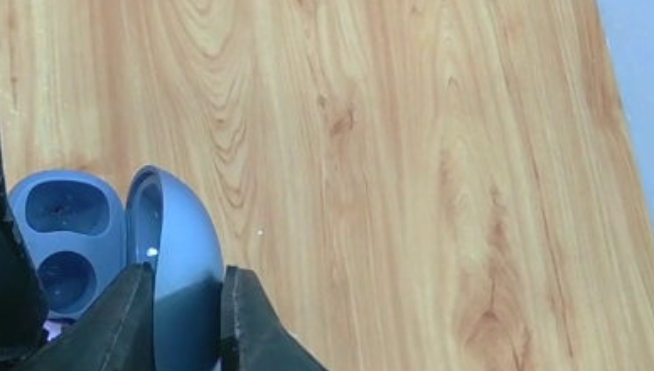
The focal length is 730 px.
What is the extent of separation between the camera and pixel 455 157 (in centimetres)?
52.4

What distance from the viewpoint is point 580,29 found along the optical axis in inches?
23.98

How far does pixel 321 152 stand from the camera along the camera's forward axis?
481 millimetres

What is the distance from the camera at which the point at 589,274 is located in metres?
0.543

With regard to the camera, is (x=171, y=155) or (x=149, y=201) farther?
(x=171, y=155)

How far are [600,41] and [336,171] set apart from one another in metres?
0.267

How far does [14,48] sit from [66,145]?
6.9cm

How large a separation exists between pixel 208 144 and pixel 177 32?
0.254 feet

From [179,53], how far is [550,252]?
11.44 inches

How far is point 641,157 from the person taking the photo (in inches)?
23.25

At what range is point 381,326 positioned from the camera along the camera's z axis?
18.27 inches

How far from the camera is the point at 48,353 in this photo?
0.090 metres

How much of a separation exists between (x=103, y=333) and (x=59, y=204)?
6.4cm

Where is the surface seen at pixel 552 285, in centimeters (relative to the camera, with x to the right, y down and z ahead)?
(15.1, 6.9, 52.7)

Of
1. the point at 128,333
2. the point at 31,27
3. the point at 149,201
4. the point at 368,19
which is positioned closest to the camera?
the point at 128,333

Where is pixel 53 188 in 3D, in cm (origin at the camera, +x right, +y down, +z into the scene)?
(-6.0, 0.1, 15.0)

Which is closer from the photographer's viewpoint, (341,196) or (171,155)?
(171,155)

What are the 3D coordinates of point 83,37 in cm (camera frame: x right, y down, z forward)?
(-15.2, -9.2, 43.4)

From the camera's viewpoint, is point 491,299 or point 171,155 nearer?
point 171,155

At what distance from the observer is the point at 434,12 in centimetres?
55.4

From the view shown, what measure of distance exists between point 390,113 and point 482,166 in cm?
7.7

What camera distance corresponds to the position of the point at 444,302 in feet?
1.599

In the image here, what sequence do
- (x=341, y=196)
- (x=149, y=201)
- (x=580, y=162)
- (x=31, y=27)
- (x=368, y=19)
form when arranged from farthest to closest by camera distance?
(x=580, y=162), (x=368, y=19), (x=341, y=196), (x=31, y=27), (x=149, y=201)
